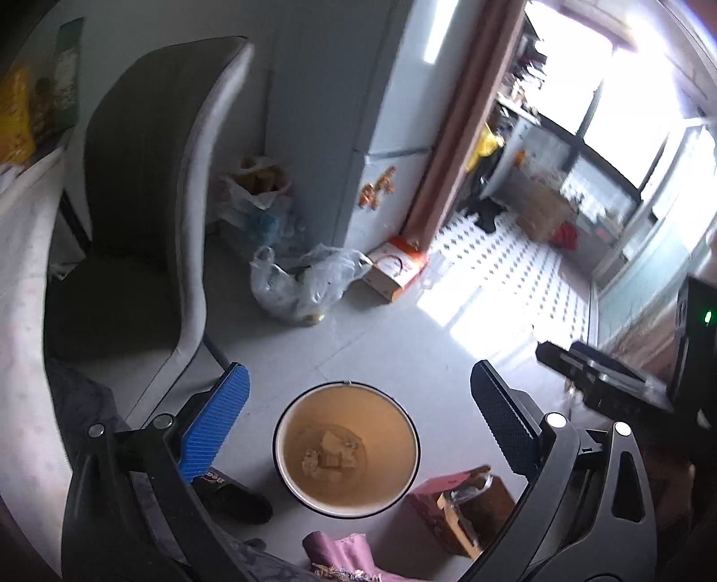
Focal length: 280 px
Point <172, 452> and point <390, 88>: distance?
[A] 412 mm
[B] 214 mm
[C] 791 mm
[D] 1520 mm
C
Less than 1200 mm from the camera: is that where point <309, 301> is?
[A] No
[B] Yes
B
What's the straight distance from point <551, 223> over to point <416, 297>?
[A] 2320 mm
[B] 1637 mm
[C] 1155 mm
B
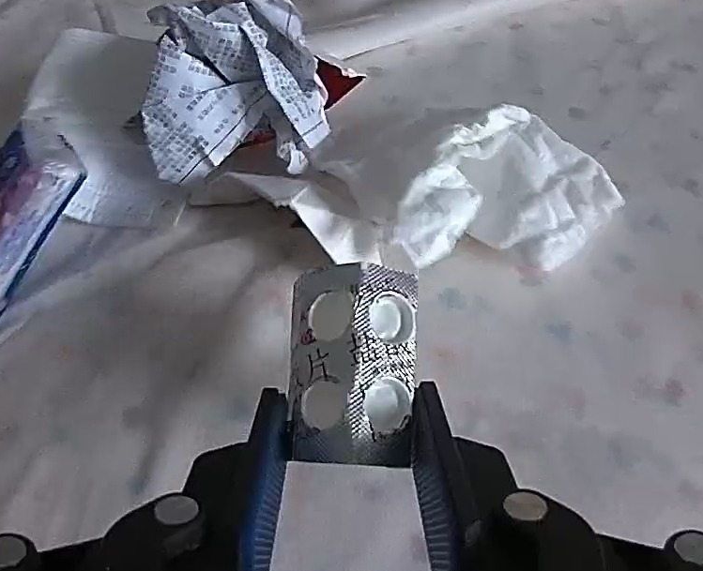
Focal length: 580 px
Point <125, 143> and point <307, 182>: distance?
[A] 125 mm
[B] 73 mm
[C] 43 mm
B
Less than 300 mm from the camera: is that where point <639, 257> is?
[A] Yes
[B] No
A
What's the straight distance from point <575, 278> over to point <627, 243>?
25 mm
